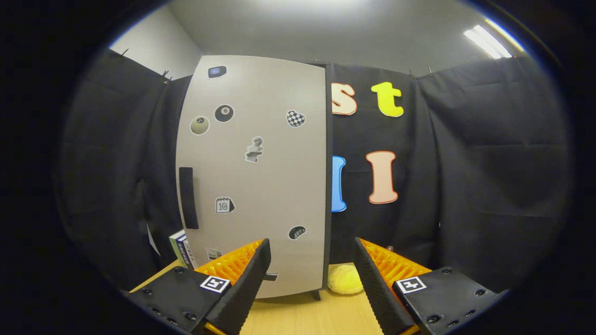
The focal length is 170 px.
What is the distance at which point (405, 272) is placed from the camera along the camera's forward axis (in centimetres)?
7.4

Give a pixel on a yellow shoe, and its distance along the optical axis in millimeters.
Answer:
(345, 280), 496 millimeters

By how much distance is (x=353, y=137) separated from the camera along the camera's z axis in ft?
2.774

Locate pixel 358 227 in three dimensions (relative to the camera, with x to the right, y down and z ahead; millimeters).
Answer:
(299, 347, 792)

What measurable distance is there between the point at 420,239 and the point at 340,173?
2.108 ft

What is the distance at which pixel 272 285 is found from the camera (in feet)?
0.956

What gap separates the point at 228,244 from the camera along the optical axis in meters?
0.267

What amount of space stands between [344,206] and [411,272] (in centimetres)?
73.6

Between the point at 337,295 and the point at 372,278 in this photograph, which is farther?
the point at 337,295

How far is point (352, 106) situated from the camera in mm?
862

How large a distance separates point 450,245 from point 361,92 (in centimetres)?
110.4

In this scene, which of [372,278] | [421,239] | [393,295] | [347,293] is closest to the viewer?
[393,295]

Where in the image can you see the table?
[301, 325]

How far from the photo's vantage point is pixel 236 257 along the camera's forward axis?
4.28 inches

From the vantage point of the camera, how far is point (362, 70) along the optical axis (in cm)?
89.2

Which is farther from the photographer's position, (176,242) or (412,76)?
(412,76)

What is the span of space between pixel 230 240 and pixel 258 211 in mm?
85

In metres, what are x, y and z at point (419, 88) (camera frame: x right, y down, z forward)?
(0.787, -0.626, 0.843)

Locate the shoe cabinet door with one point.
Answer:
(254, 171)

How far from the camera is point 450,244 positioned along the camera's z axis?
0.547 metres
